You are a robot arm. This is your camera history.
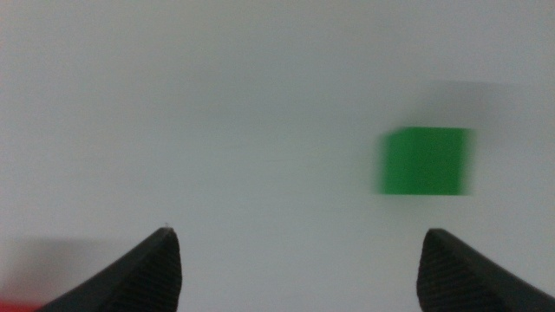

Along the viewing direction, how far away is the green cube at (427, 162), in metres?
0.285m
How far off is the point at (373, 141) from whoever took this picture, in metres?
0.334m
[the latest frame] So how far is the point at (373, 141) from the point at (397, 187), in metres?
0.049m
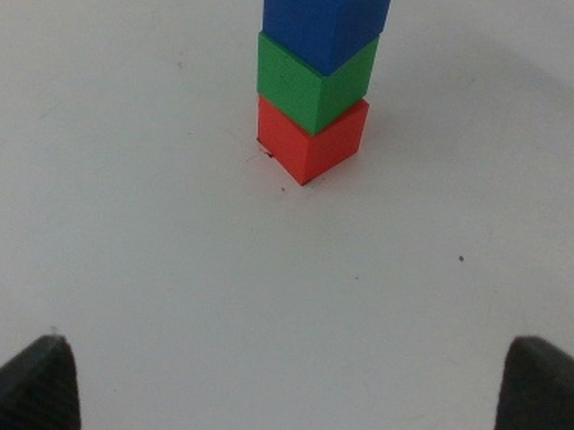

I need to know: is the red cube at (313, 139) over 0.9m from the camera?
No
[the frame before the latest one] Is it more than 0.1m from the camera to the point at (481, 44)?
Yes
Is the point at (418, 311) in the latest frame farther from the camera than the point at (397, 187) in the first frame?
Yes
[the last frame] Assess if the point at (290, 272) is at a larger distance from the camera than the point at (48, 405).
Yes
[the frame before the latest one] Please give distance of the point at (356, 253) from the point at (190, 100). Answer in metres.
0.187m
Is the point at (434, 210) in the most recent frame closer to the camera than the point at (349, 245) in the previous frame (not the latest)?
No
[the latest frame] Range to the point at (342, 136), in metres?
0.447m
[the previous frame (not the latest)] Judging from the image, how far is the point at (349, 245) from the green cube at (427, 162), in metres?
0.095m
